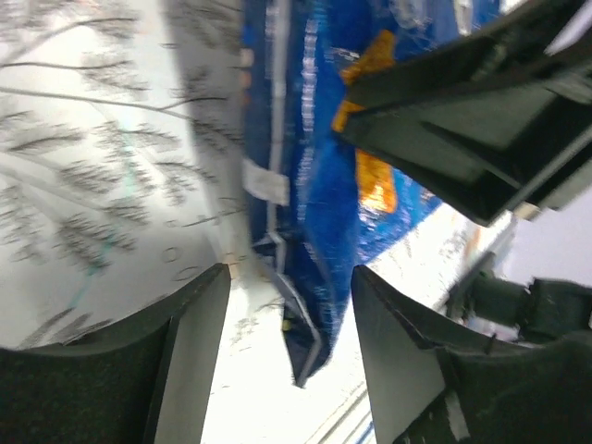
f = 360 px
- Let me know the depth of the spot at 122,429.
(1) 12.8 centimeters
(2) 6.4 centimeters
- 2
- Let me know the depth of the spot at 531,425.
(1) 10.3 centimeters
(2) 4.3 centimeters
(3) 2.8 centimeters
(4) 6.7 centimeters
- 2
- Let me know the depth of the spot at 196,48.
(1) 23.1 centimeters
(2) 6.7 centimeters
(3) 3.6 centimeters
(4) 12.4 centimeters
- 4
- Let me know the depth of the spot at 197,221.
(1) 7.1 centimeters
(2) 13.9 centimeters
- 2
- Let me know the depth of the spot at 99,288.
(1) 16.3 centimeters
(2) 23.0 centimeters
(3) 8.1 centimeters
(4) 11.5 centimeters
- 4
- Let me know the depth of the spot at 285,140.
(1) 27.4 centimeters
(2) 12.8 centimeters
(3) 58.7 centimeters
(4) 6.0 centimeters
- 2
